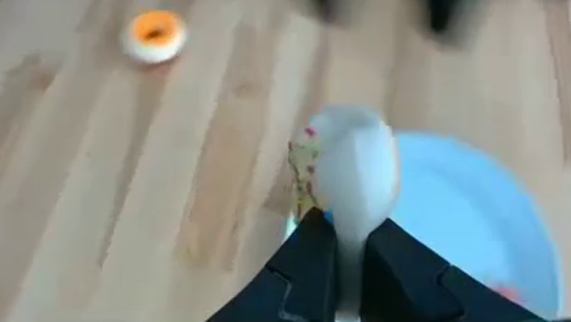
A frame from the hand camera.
the point at (137, 117) farther than the point at (124, 301) by (metres) ... 0.059
the point at (29, 292) behind the point at (382, 198) (depth) (metres) ... 0.216
the point at (173, 238) depth (from camera) (metres) ... 0.331
d(the point at (124, 301), the point at (29, 292)) (metres) ... 0.062
distance camera to the point at (255, 182) (metres) ... 0.350
